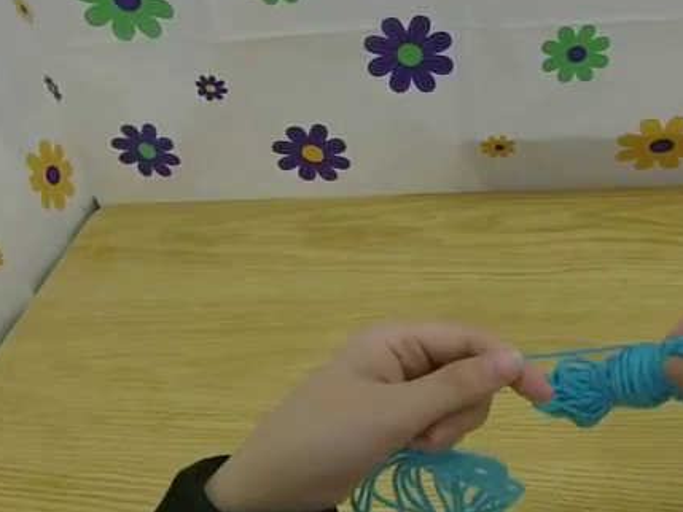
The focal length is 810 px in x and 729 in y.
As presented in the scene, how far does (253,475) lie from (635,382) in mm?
183

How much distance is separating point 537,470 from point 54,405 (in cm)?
35.5

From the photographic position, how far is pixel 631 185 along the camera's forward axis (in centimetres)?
70.1

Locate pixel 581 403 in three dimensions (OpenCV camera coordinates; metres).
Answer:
(0.116, 0.079, 0.380)

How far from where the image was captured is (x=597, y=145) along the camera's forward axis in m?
0.674

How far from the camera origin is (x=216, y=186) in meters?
0.797

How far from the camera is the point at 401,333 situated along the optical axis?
31.3 centimetres

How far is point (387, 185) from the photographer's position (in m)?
0.757

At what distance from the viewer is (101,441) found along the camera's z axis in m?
0.578

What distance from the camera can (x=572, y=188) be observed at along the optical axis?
2.344ft

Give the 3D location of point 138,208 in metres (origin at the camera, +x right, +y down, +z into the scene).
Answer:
(-0.197, -0.051, 0.830)

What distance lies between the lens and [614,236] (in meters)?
0.658

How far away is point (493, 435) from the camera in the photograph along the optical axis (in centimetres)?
51.9

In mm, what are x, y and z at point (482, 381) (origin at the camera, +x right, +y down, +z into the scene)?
(52, 51, 292)

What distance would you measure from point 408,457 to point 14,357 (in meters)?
0.440
